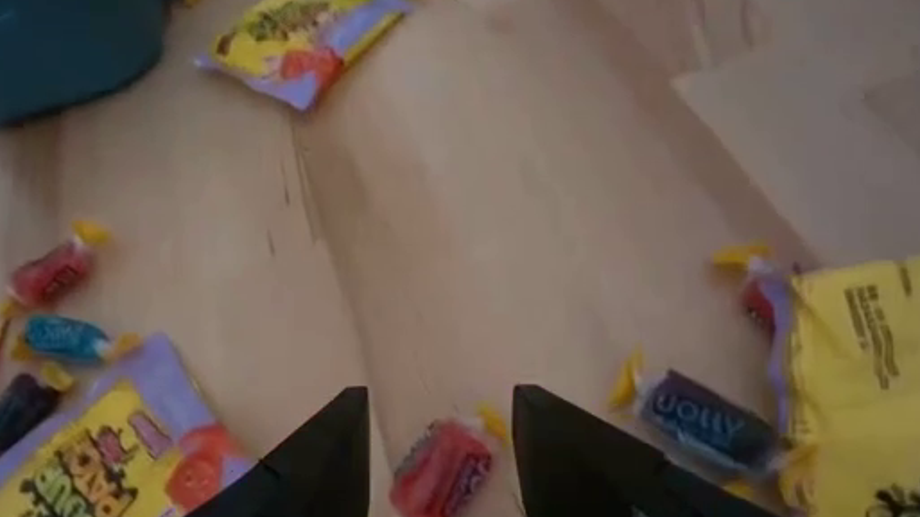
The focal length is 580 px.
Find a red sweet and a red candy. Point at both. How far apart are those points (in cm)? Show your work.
Red sweet: pixel (442, 471), depth: about 15.8 cm
Red candy: pixel (51, 273), depth: about 22.8 cm
Offset across the image: about 15.8 cm
Depth offset = 22.8 - 15.8 = 7.0 cm
Distance = sqrt(offset across the image^2 + depth offset^2) = sqrt(15.8^2 + 7.0^2) = 17.3 cm
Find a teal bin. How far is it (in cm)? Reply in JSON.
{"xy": [4, 49], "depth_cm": 25.1}
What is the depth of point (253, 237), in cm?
22.2
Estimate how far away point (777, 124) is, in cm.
19.2
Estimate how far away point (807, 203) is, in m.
0.18
